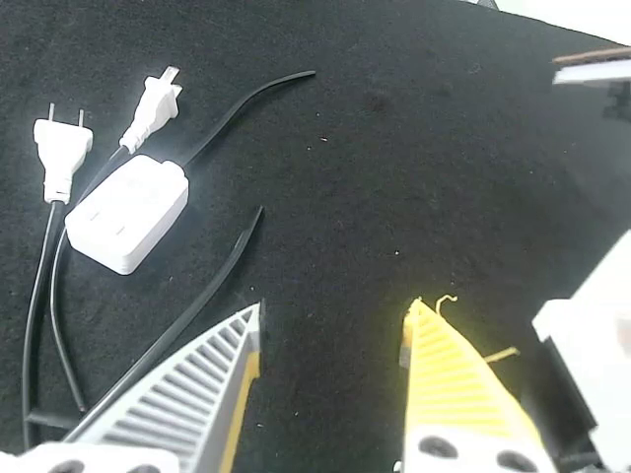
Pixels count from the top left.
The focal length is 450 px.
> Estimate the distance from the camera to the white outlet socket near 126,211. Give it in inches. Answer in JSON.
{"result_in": 7.3}
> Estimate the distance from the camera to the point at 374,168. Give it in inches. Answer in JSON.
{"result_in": 10.3}
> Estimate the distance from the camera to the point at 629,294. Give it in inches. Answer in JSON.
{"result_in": 4.4}
